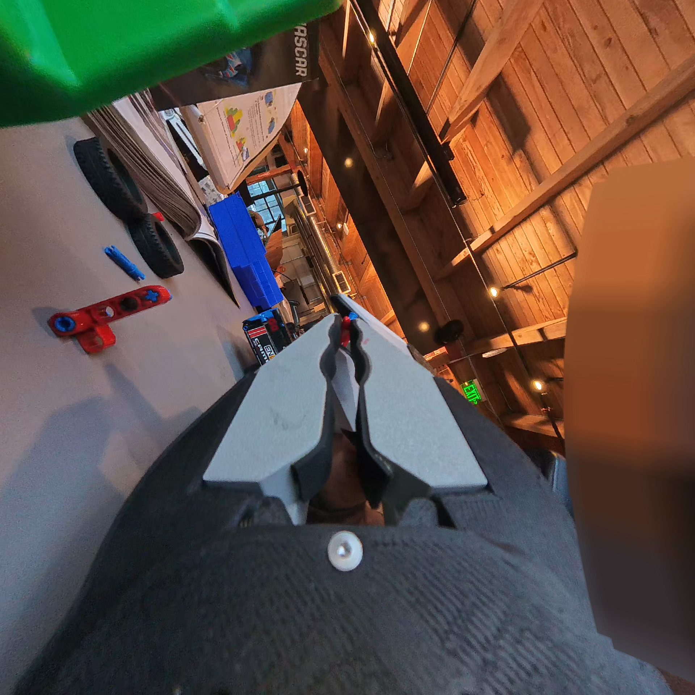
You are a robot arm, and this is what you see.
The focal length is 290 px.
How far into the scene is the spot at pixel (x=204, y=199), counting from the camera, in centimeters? 82.9
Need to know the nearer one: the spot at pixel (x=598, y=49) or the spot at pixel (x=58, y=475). spot at pixel (x=58, y=475)
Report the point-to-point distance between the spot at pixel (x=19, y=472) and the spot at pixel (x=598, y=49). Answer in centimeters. 341.0
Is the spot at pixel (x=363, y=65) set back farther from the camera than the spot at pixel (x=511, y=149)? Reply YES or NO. YES.
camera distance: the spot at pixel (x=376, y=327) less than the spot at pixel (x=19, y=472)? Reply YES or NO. NO.
